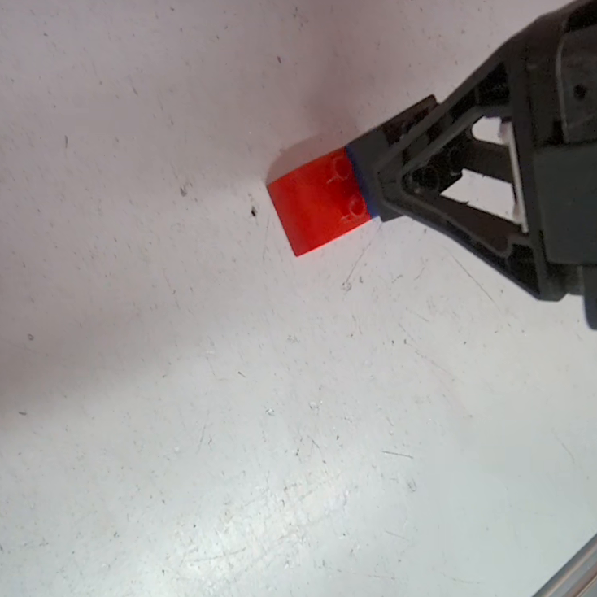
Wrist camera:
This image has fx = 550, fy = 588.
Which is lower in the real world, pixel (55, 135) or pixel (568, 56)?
It's pixel (55, 135).
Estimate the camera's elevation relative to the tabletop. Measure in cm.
The camera is at 21.3 cm.
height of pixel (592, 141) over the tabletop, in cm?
Its height is 13.7 cm.
